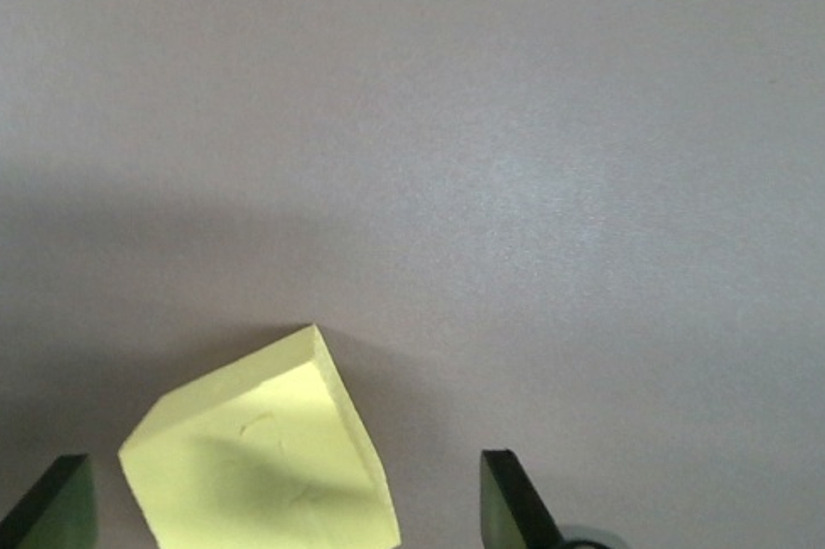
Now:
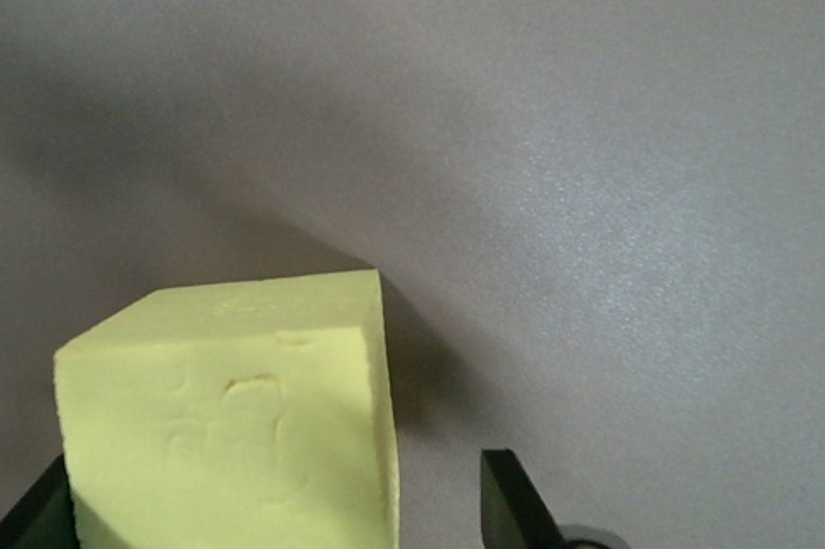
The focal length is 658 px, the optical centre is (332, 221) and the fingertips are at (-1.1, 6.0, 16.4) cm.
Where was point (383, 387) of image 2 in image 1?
[344, 398]
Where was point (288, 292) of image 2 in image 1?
[257, 360]
